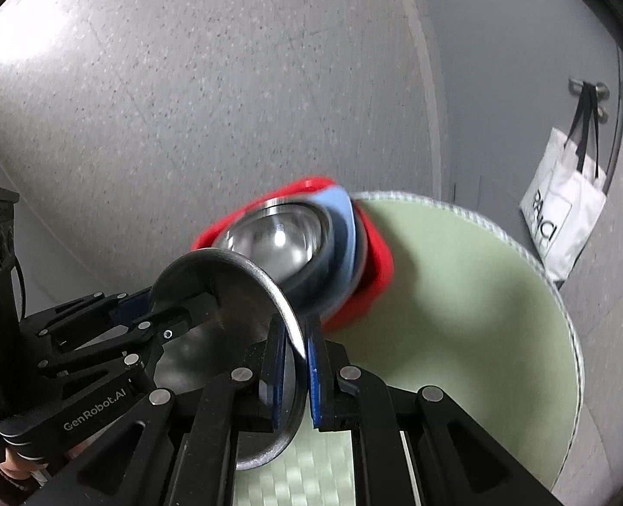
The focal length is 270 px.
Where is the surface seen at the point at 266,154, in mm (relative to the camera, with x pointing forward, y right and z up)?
(974, -172, 384)

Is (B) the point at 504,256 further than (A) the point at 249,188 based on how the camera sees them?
No

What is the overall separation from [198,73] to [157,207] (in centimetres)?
55.2

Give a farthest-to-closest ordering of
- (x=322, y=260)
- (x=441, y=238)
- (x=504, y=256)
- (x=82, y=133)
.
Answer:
(x=82, y=133)
(x=441, y=238)
(x=504, y=256)
(x=322, y=260)

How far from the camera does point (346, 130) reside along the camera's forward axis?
1.010m

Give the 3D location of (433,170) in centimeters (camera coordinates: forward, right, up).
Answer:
(124.7, 64.2, 42.8)

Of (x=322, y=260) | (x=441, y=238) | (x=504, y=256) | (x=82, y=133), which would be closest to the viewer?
(x=322, y=260)

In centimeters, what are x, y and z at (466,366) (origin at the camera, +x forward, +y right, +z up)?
(21.2, 15.5, -11.0)

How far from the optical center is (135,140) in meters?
0.750

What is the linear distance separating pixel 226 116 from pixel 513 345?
3.270 feet

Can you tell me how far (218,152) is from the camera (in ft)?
2.969

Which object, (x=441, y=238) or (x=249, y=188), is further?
(x=249, y=188)

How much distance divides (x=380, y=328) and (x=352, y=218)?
12.2 cm

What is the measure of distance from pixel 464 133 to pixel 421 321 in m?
1.101

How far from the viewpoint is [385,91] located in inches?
36.71

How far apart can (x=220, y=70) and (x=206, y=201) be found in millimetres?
525

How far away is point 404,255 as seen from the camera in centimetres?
32.1

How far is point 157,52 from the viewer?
0.585 metres

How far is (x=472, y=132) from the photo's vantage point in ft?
3.012

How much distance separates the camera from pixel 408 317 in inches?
10.62

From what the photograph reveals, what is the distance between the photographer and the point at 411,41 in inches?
31.44

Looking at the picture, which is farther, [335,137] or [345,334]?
[335,137]

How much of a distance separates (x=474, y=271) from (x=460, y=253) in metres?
0.031
